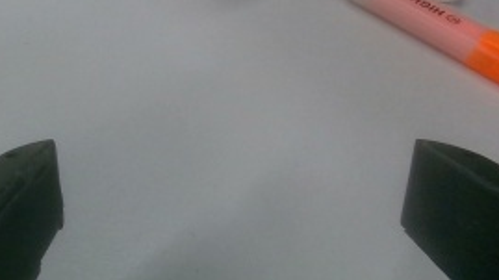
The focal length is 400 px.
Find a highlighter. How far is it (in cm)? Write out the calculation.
Pixel: (492, 52)
Edges: (446, 53), (466, 17)
Span in the image = √((466 - 446)² + (53 - 17)²) = 41 px
True span ≈ 2.2 cm
Depth = focal length · true span / span in the image = 400 · 2.2 / 41 = 21.5 cm
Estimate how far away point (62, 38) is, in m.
0.22
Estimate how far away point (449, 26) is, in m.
0.21
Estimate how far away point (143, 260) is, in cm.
14.2
